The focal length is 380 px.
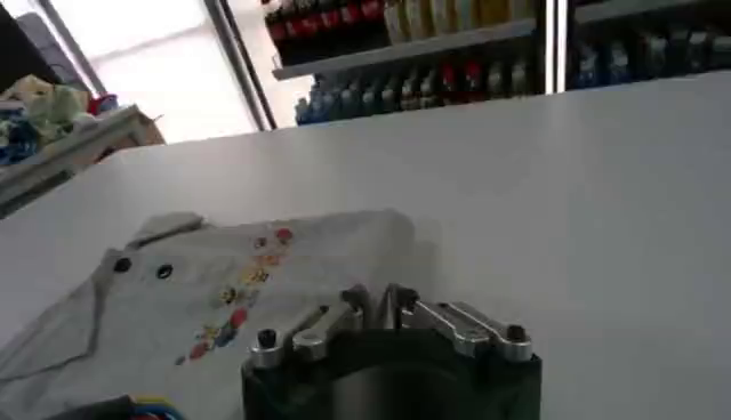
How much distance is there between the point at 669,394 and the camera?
0.17 metres

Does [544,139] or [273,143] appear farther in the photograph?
[273,143]

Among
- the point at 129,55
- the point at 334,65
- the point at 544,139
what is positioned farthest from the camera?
the point at 129,55

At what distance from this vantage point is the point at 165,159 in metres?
0.66

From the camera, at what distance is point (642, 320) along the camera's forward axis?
0.20 m

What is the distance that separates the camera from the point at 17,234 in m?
0.55

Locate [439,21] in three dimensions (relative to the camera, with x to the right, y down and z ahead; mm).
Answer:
(209, -589, 1130)

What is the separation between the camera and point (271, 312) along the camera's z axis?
241 millimetres

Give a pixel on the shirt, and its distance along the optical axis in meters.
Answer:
[229, 285], 0.271 meters

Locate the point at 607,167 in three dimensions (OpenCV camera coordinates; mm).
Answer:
(202, -43, 319)

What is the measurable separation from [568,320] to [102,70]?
321.7 cm

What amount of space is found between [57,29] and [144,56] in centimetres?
62.6

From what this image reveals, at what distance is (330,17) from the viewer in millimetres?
1227

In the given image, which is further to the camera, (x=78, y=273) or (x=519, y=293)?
(x=78, y=273)

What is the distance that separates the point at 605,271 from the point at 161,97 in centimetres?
291.0

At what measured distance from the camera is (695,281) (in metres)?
0.21

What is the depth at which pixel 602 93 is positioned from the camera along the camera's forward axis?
0.43 metres

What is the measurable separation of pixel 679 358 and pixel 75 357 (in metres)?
0.36
